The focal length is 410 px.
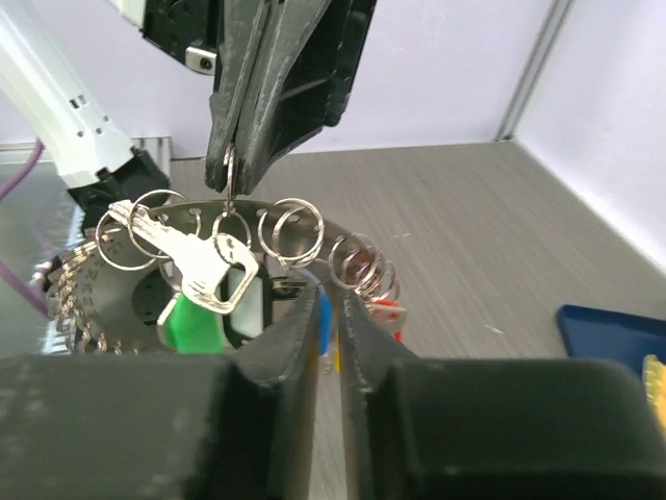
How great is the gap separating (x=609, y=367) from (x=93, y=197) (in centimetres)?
45.2

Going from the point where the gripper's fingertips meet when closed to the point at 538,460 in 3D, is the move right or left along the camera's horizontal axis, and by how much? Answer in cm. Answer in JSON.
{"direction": "right", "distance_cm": 1.8}

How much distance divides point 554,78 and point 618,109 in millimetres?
161

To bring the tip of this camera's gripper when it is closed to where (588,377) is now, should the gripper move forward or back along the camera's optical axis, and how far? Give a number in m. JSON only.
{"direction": "back", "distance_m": 0.116}

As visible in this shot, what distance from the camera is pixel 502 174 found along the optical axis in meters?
0.770

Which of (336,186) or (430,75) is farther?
(430,75)

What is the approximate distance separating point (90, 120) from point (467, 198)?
0.561 m

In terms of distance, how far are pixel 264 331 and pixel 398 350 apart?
0.032 meters

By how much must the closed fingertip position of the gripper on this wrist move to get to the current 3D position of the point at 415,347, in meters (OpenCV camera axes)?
(0.097, 0.095, 0.322)

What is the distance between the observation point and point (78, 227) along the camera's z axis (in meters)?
0.546

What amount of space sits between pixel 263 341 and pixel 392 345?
29 mm

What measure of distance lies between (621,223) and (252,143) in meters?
0.762

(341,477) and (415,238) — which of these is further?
(415,238)

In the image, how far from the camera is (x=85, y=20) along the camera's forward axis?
1.868ft

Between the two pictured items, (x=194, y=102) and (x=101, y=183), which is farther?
(x=194, y=102)

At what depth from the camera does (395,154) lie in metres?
0.777

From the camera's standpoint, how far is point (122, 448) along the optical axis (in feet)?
0.098

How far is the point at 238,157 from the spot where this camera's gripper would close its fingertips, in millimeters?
58

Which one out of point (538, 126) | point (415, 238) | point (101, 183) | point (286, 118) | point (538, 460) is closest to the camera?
point (538, 460)

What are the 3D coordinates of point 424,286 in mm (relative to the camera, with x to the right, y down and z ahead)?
(119, 50, 540)

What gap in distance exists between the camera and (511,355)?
1.566ft

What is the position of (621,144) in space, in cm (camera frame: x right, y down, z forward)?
(49.0, -17.9, 68.7)

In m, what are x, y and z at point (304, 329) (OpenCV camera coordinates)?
(-0.007, 0.019, 0.099)

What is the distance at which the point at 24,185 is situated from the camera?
0.595 metres

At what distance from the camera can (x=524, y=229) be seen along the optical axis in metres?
0.655

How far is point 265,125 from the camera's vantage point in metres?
0.135

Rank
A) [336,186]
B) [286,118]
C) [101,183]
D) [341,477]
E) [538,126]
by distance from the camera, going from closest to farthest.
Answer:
[286,118]
[341,477]
[101,183]
[336,186]
[538,126]
